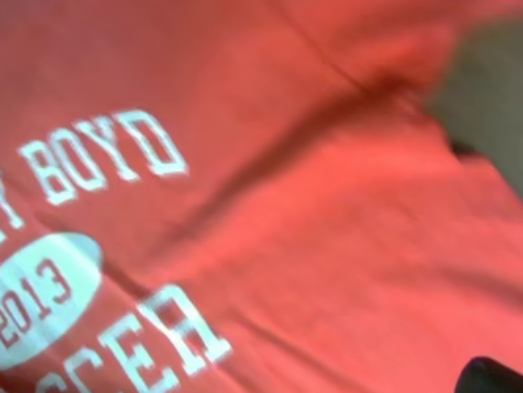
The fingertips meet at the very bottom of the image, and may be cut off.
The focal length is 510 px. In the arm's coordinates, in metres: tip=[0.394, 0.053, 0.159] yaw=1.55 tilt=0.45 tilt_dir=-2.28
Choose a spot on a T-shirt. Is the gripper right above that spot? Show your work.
T-shirt: at (164, 211)
Spot straight below the gripper: (338, 221)
Offset right in the picture ≈ -0.095 m
Offset up in the picture ≈ -0.001 m
Picture right, in the arm's axes = (cos(yaw), sin(yaw)) = (cos(1.55), sin(1.55)) = (0.021, 1.000)
Picture up, in the arm's axes = (-sin(yaw), cos(yaw)) = (-1.000, 0.021)
Move = offset right * picture right + offset up * picture up = -0.095 * (0.021, 1.000) + (-0.001) * (-1.000, 0.021) = (-0.001, -0.095) m
Goal = tip + move = (0.394, 0.053) + (-0.001, -0.095) = (0.393, -0.042) m
Length of the move = sqrt((-0.001)^2 + (-0.095)^2) = 0.095 m
Lined up (within 0.02 m)? 0.095 >= 0.02, so no
